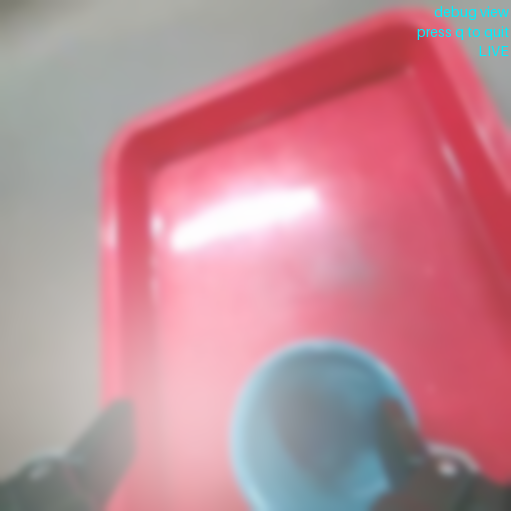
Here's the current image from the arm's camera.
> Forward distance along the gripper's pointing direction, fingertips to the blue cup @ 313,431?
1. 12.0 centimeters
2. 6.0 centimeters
2.
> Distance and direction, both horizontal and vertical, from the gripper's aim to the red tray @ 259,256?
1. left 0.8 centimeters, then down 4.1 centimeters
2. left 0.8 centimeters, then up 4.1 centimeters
2.
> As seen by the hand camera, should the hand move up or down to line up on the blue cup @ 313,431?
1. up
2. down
2.
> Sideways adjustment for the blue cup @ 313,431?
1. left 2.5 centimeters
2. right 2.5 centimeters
2.
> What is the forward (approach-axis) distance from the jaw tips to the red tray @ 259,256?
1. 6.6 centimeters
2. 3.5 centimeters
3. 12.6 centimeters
3.
